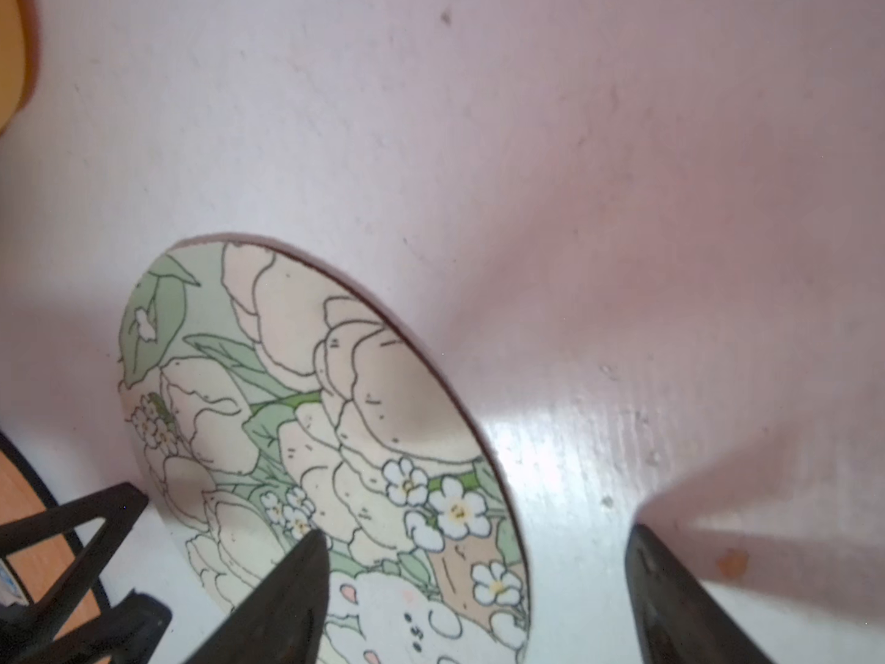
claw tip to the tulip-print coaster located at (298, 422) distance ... 72 mm
